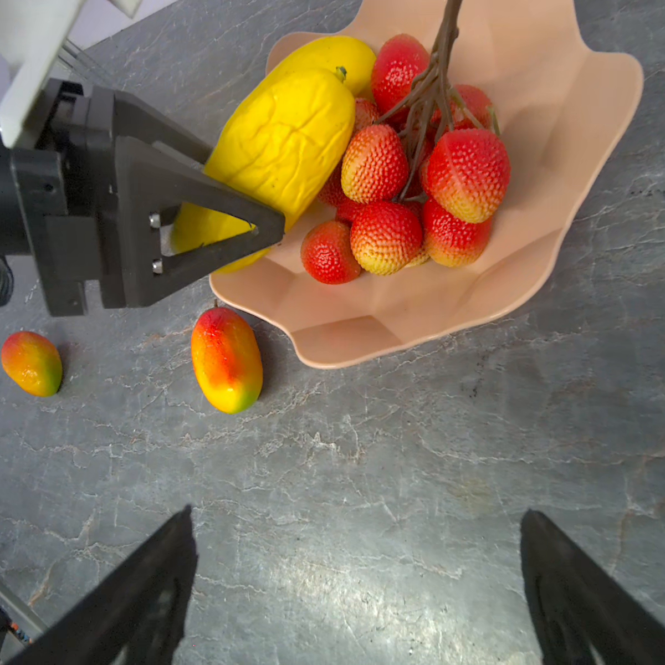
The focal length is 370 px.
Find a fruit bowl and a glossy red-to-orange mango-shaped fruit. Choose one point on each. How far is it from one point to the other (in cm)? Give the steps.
Fruit bowl: at (563, 91), depth ≈ 19.5 cm
Glossy red-to-orange mango-shaped fruit: at (226, 358), depth ≈ 25.5 cm
Gap in the image plane ≈ 23.9 cm
Depth gap = 25.5 − 19.5 = 6.0 cm
Straight-line distance = √(gap in the image plane² + depth gap²) = √(23.9² + 6.0²) = 24.6 cm
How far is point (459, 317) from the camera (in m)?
0.175
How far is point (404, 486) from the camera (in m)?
0.220
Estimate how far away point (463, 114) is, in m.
0.178
